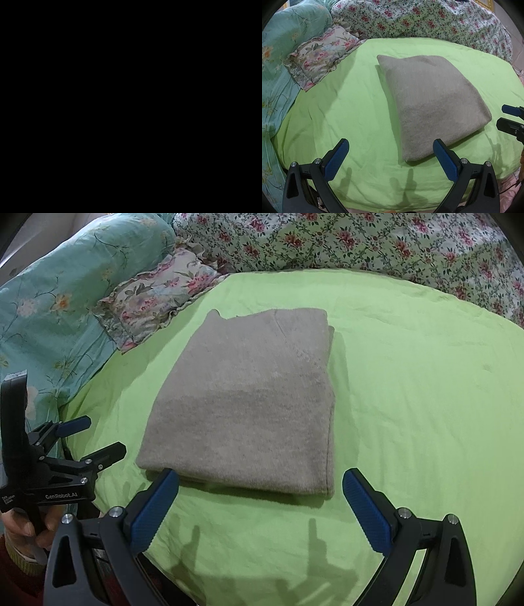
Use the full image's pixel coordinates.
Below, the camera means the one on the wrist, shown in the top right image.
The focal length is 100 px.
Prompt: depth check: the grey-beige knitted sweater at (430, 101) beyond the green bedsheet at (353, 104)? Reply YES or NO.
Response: NO

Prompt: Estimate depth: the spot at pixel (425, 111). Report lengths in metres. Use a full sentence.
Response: From the lens, the spot at pixel (425, 111) is about 0.185 m away.

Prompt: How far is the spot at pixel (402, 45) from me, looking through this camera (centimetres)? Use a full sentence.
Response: Relative to the camera, the spot at pixel (402, 45) sits at a depth of 42.2 cm.

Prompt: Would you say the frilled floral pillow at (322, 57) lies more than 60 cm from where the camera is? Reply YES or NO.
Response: NO

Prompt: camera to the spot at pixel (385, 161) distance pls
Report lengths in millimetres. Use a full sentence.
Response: Relative to the camera, the spot at pixel (385, 161) sits at a depth of 184 mm.

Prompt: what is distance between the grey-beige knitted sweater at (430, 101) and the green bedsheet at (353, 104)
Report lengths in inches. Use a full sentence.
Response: The 3D distance between the grey-beige knitted sweater at (430, 101) and the green bedsheet at (353, 104) comes to 7.7 in.

